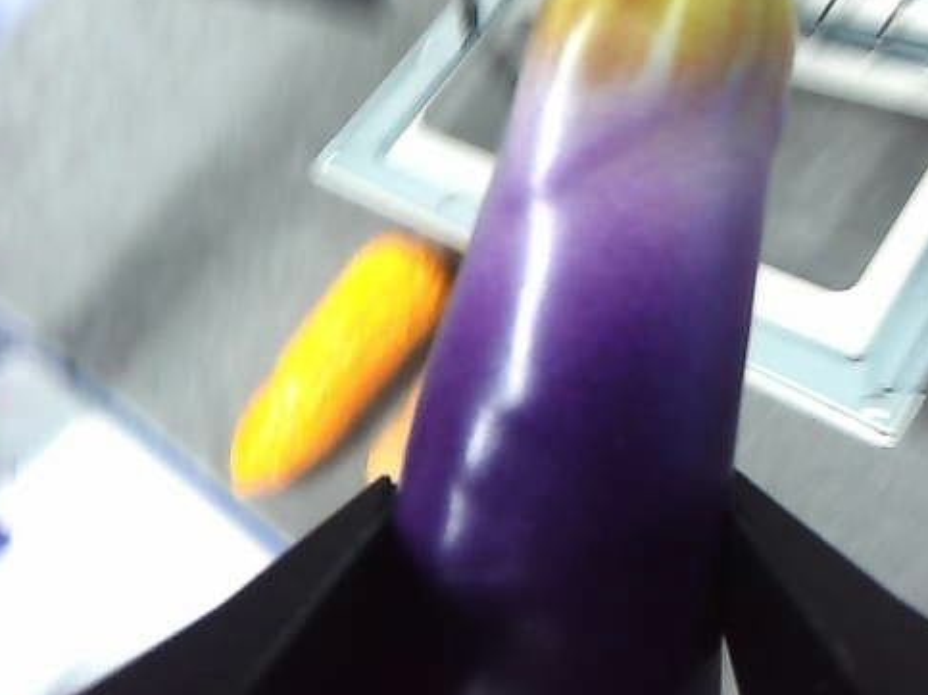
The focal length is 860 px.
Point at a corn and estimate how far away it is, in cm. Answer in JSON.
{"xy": [335, 363], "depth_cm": 38.0}
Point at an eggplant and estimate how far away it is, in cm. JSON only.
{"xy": [585, 392], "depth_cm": 9.1}
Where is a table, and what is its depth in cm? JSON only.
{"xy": [154, 144], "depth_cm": 55.7}
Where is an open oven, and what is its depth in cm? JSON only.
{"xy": [921, 48], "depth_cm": 35.0}
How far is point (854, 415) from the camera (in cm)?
32.6
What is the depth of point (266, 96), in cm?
53.9
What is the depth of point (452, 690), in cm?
9.1
